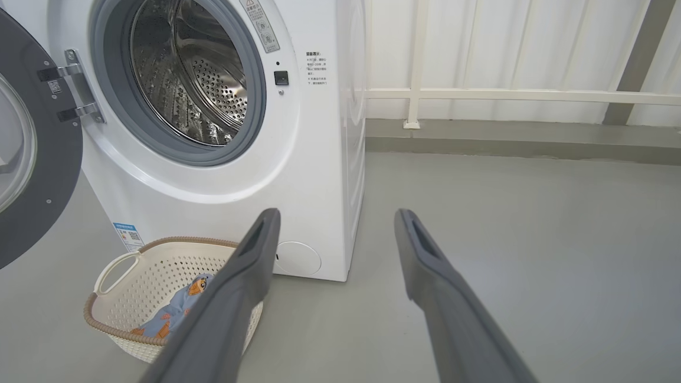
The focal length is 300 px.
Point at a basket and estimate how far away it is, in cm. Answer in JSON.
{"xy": [174, 258], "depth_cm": 61.5}
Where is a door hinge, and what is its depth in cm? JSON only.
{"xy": [51, 74], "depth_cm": 45.8}
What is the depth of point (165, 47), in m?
0.624
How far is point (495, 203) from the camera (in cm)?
85.8
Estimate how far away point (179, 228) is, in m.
0.626
